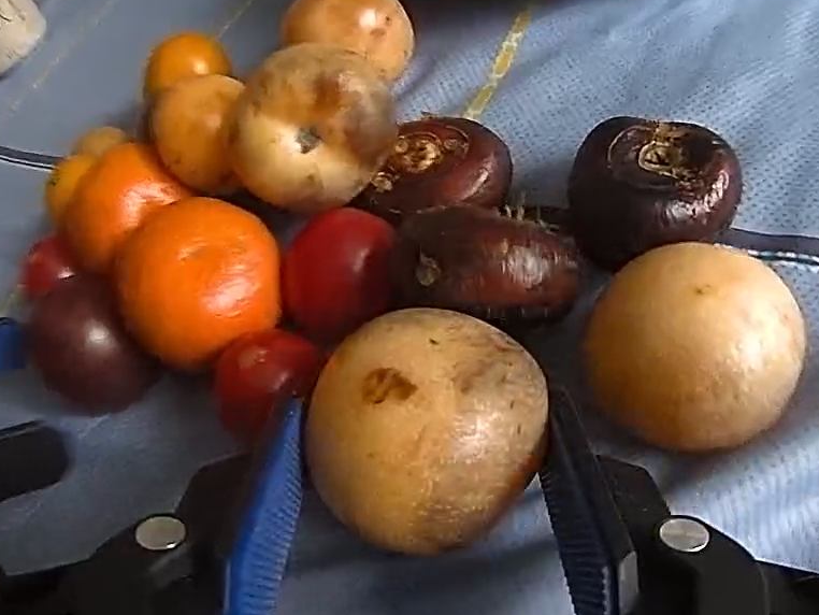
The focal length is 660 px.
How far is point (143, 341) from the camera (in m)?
0.155
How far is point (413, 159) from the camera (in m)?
0.177
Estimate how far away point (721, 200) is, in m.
0.145
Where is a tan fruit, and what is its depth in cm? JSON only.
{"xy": [428, 431], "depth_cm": 10.4}
